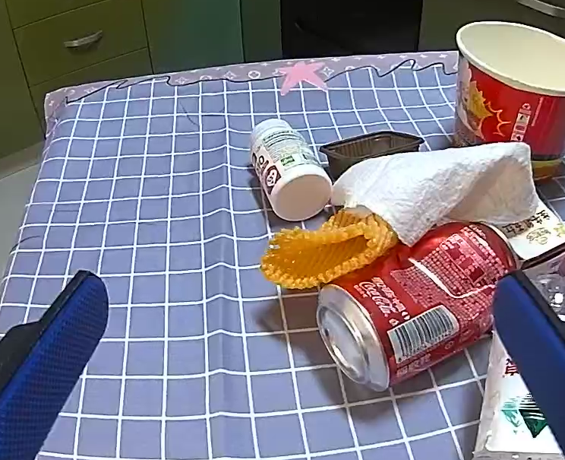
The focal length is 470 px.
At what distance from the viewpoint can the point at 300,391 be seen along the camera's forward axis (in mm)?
260

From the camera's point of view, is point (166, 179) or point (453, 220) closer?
point (453, 220)

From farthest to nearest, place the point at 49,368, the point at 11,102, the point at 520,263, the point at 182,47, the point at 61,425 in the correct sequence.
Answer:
the point at 182,47 → the point at 11,102 → the point at 520,263 → the point at 61,425 → the point at 49,368

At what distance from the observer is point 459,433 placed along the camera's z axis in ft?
0.76

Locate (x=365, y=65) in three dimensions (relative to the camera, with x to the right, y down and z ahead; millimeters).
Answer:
(92, -180, 487)

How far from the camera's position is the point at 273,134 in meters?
0.36

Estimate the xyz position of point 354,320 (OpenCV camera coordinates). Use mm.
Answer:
(34, 45, 224)

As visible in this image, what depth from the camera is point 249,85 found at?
471 millimetres

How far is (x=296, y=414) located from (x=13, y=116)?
1583 mm

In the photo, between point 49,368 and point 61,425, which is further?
point 61,425

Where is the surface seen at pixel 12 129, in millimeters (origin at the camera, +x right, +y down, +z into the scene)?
(-971, -318, 1445)

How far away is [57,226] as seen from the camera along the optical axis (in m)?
0.36

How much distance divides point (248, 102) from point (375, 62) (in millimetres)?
153

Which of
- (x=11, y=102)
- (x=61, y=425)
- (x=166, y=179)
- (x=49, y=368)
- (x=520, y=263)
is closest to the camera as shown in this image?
(x=49, y=368)

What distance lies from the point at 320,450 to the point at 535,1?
2.857 ft

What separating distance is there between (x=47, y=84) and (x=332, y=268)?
1.54 m

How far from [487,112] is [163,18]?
4.867 feet

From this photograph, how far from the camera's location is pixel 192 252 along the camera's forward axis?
1.108ft

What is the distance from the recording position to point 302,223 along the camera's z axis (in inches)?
13.96

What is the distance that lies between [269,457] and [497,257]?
0.17m

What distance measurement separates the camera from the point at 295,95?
0.47 m

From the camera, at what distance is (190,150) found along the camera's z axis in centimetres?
41.9

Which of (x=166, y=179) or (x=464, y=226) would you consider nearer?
(x=464, y=226)
